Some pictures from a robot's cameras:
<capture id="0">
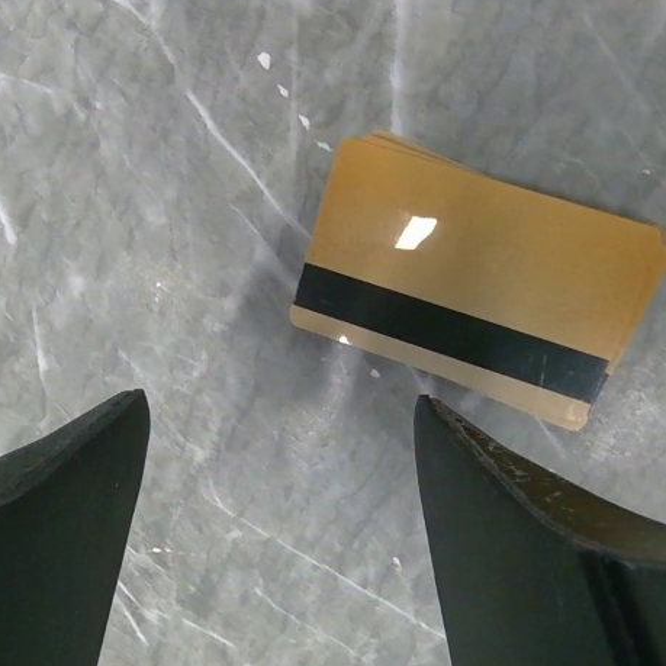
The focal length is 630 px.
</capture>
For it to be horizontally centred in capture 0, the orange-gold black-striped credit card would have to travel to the left.
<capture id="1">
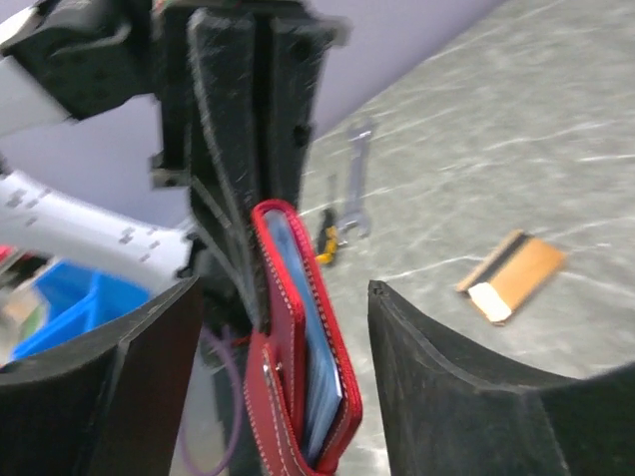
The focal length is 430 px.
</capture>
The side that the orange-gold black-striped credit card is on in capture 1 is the right.
